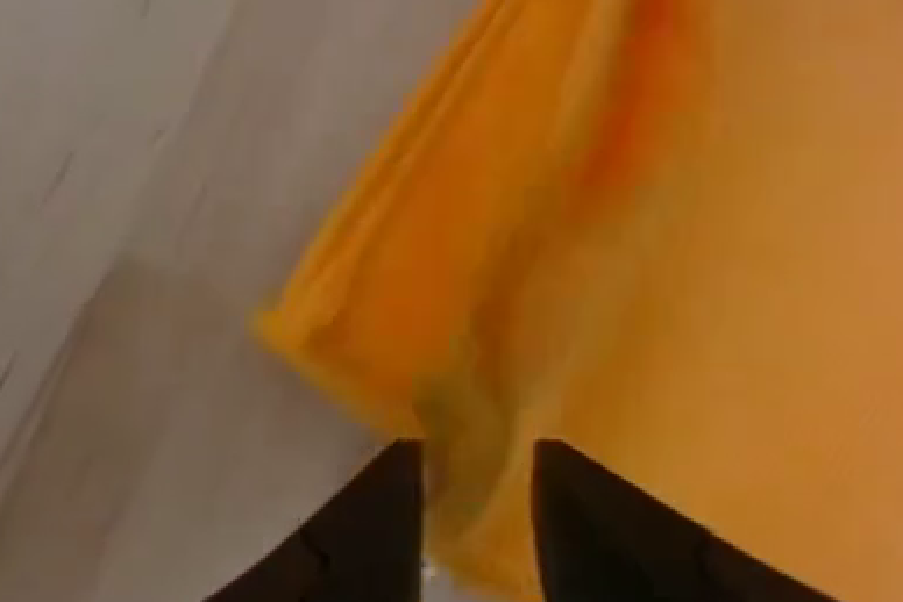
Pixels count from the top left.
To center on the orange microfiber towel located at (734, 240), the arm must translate right.
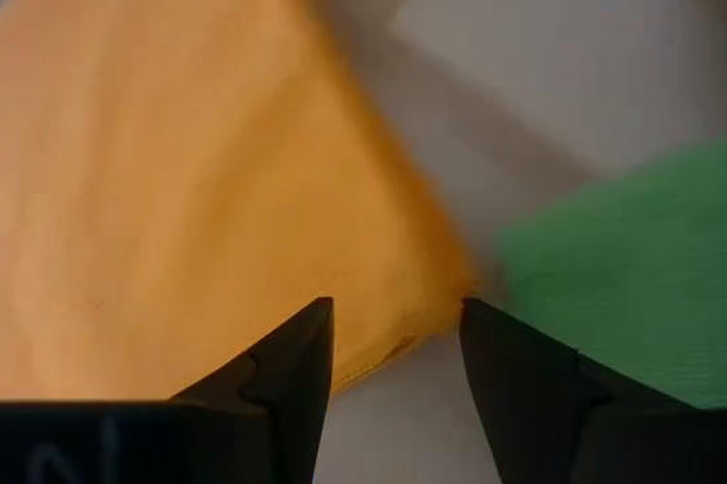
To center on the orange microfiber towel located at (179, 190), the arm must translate left.
